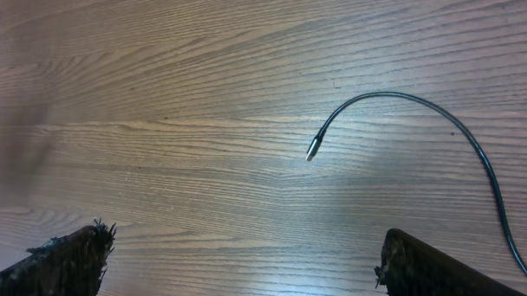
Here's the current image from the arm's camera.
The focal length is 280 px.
> Relative to my fingertips, how far to the side is the silver-tipped plug?
Right: 8.1 cm
> How much does the wrist need to advance for the fingertips to be even with the silver-tipped plug?
24.0 cm
